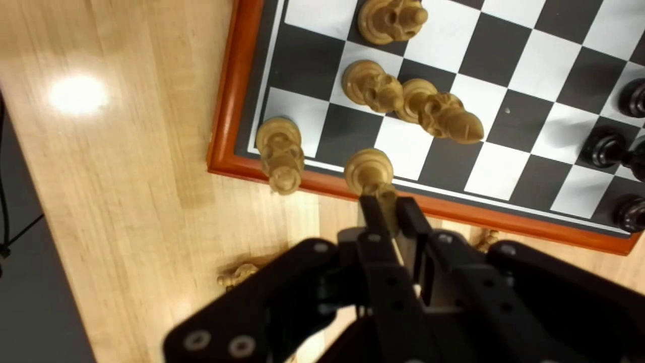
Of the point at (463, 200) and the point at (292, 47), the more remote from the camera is the point at (463, 200).
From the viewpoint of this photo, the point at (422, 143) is 10.4 inches away.
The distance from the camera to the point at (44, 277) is 52.3 inches.
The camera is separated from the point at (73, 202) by 11.1 inches.
